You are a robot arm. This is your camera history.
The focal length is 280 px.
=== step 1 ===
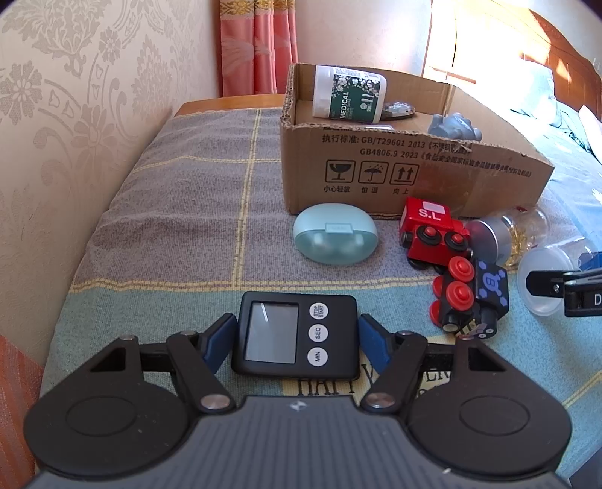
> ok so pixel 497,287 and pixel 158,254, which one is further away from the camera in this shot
In terms of distance to the camera, between pixel 497,287 and pixel 158,254 the larger belongs to pixel 158,254.
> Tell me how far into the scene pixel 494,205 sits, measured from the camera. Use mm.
Seen from the camera, pixel 494,205 lies at a depth of 205 millimetres.
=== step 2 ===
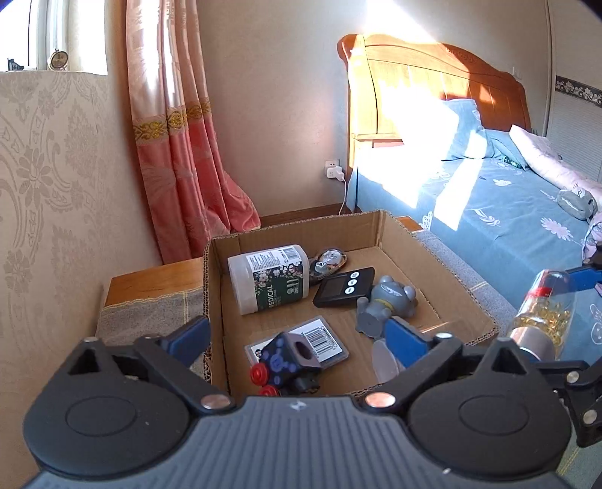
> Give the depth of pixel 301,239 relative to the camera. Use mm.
Pixel 301,239 lies at roughly 381 millimetres from the camera.
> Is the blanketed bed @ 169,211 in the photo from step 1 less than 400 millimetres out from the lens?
yes
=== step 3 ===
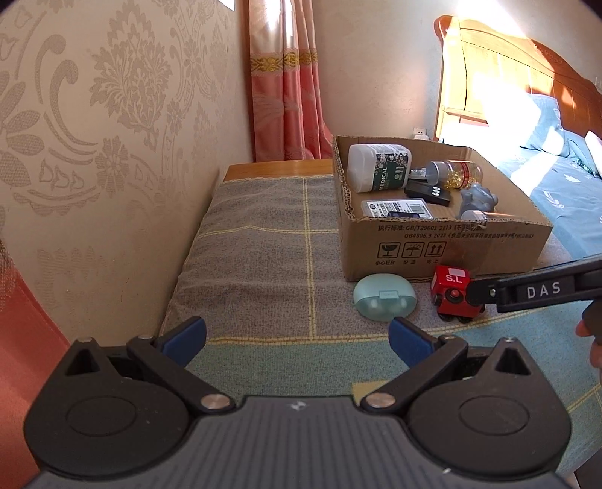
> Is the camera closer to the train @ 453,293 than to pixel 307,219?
yes
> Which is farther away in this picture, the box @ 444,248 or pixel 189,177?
Of the pair the box @ 444,248 and pixel 189,177, the one farther out is pixel 189,177.
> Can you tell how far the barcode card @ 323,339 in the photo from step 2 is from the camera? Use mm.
From where the picture was taken, the barcode card @ 323,339 in the photo from step 2 is about 266 millimetres away.
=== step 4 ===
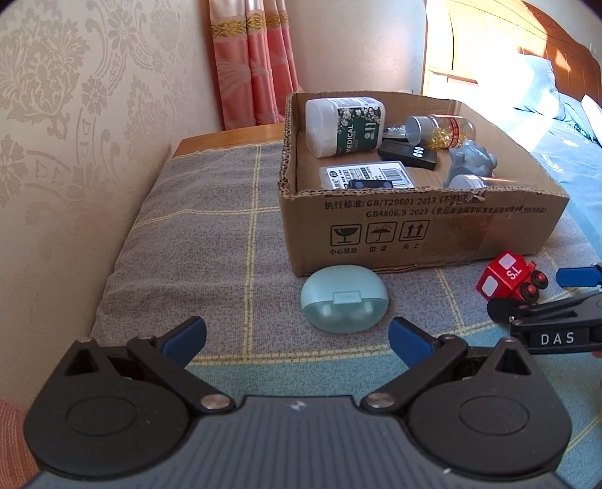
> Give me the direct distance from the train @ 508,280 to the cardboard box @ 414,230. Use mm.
The actual distance between the train @ 508,280 and the cardboard box @ 414,230 is close to 86 millimetres.
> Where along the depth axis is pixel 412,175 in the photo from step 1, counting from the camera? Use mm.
The distance between the lens and pixel 412,175 in the photo from step 1 is 188 millimetres.
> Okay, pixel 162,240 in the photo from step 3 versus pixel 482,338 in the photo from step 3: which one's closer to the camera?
Comparing pixel 162,240 in the photo from step 3 with pixel 482,338 in the photo from step 3, the nearer to the camera is pixel 482,338 in the photo from step 3.
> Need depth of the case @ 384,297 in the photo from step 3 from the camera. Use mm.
The depth of the case @ 384,297 in the photo from step 3 is 236 millimetres.
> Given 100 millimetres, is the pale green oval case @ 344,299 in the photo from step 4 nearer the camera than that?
no
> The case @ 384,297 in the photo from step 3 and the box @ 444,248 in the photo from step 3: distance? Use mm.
Measured point to point, the case @ 384,297 in the photo from step 3 and the box @ 444,248 in the photo from step 3 are 78 millimetres apart.
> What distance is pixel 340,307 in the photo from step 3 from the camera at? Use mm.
The camera's distance to pixel 340,307 in the photo from step 3 comes out to 258 millimetres.
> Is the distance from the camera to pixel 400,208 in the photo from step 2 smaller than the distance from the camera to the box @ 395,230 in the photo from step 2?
no
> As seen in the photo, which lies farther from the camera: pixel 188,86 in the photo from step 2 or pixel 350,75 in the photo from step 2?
Between pixel 188,86 in the photo from step 2 and pixel 350,75 in the photo from step 2, the one lying at greater depth is pixel 350,75 in the photo from step 2.
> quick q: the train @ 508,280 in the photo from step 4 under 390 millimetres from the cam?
yes
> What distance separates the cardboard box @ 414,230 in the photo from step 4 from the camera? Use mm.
The cardboard box @ 414,230 in the photo from step 4 has a depth from the camera of 178 millimetres.
